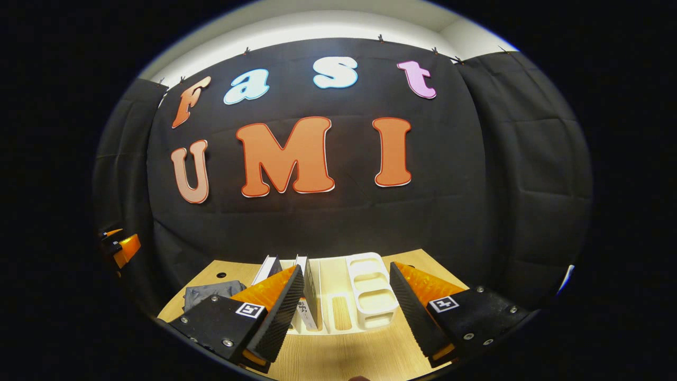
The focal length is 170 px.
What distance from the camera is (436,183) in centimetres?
63.0

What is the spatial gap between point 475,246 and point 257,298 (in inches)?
45.22

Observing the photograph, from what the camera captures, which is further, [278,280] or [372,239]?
[372,239]

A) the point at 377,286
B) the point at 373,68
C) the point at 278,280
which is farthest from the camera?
the point at 373,68

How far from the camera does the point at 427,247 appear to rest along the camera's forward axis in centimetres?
71.4

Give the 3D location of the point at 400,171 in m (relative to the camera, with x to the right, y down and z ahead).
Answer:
(0.229, -0.098, 0.600)

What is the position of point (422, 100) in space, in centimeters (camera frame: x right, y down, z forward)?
(35.0, -44.8, 54.2)

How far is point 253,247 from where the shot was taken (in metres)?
0.654

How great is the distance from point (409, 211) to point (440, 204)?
0.529 feet

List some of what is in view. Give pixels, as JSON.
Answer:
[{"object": "wooden table", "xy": [344, 354]}, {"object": "schoolbag", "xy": [211, 291]}]

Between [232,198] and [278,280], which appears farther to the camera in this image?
[232,198]

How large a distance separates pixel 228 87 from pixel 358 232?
93.2 cm

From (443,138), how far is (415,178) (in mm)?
248

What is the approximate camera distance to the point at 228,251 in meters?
0.654

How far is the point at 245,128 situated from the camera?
0.503 metres

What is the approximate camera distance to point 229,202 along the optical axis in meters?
0.590

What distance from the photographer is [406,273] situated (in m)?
0.113

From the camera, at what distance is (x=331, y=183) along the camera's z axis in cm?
59.0
